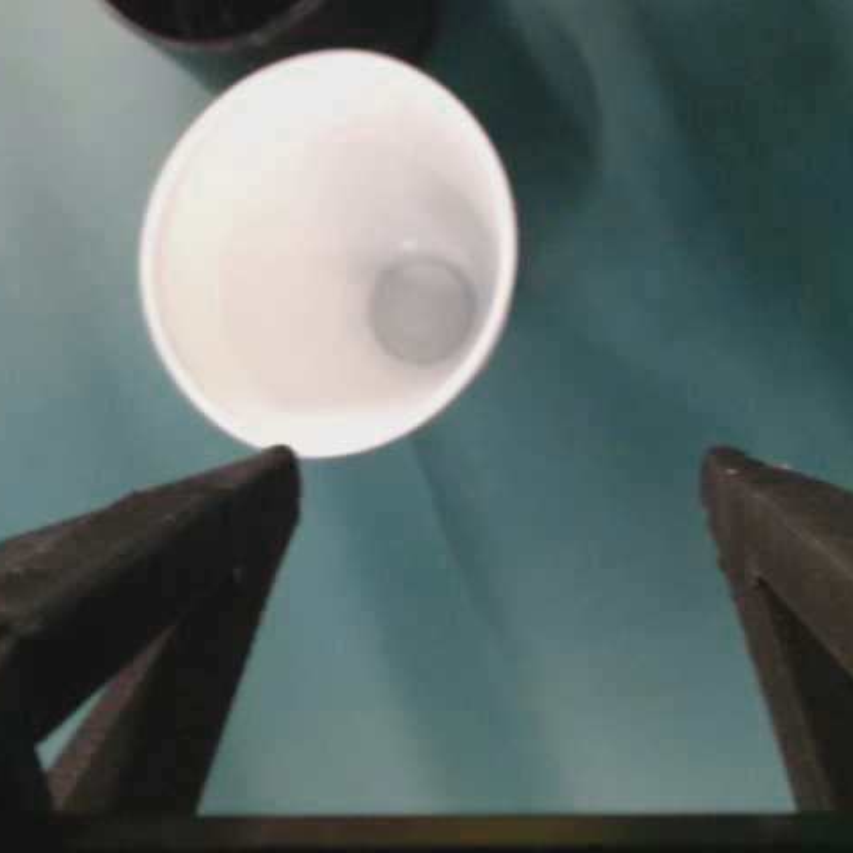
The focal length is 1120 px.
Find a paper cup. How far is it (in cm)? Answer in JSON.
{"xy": [326, 249], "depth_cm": 27.9}
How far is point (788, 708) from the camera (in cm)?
10.5
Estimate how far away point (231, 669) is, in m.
0.112
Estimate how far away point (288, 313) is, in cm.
27.1
